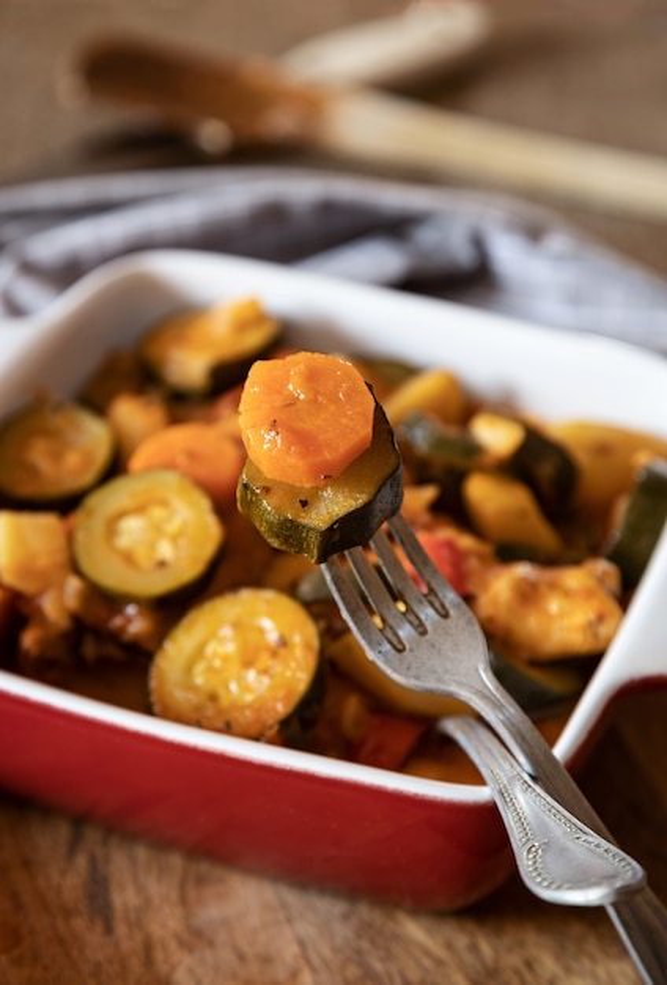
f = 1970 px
> Which of the sliced carrot near (305, 417) and the green zucchini slice near (236, 663) is at the front, depth-wise?
the sliced carrot
> Any idea how far point (603, 614) is from the sliced carrot near (305, 417)? Round it.
13 centimetres
> How far apart, point to point, are the green zucchini slice near (236, 663) and point (217, 362)? Round it.
13 centimetres
> how much behind point (603, 614) is point (82, 351)
Round it.
10 centimetres
> What's the camera depth reading for point (217, 362)? Round it.
59 centimetres
> How far does point (348, 743) lie from the point of view of this shot? Round it.
49 centimetres
> If you stretched a string from point (348, 743) straight to point (82, 351), how long would it be? Round it.
17 centimetres
